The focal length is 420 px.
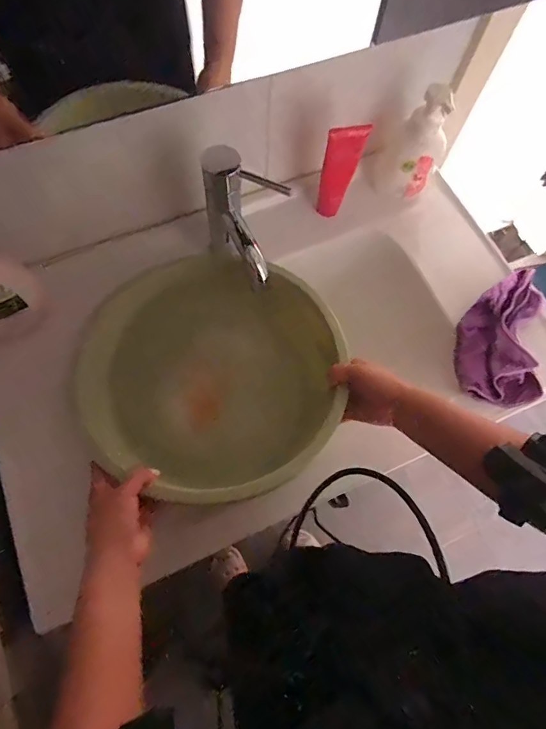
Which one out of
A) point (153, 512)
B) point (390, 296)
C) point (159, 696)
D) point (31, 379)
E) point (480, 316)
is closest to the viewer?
point (159, 696)

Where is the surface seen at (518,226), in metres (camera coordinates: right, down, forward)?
(0.943, -0.533, 1.626)

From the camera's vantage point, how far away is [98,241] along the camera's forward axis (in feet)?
1.872

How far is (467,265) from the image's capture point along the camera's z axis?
67.0cm

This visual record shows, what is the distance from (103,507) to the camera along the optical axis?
411mm

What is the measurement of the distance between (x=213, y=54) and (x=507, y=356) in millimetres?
637

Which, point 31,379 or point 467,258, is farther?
point 467,258

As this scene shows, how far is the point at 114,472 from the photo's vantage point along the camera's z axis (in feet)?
1.423

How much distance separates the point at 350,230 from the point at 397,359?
25.4cm

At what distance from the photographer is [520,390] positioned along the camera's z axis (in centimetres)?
58.3

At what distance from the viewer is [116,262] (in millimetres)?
588

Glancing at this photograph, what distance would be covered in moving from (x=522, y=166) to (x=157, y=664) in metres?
1.753

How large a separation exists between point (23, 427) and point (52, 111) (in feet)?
1.419

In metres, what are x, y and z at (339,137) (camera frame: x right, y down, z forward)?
(0.087, -0.294, 0.541)

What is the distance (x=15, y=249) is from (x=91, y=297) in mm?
106

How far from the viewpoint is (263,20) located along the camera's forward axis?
23.82 inches

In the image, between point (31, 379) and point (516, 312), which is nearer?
point (31, 379)

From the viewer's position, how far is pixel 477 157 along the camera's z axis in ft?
5.033

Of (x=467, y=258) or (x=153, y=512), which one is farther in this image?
(x=467, y=258)

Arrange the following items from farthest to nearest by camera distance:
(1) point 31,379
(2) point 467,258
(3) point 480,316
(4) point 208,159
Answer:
1. (2) point 467,258
2. (3) point 480,316
3. (1) point 31,379
4. (4) point 208,159

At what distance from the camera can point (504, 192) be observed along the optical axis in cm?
156.9

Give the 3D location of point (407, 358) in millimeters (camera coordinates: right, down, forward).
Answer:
(248, -12, 779)

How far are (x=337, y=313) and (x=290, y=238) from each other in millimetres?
173
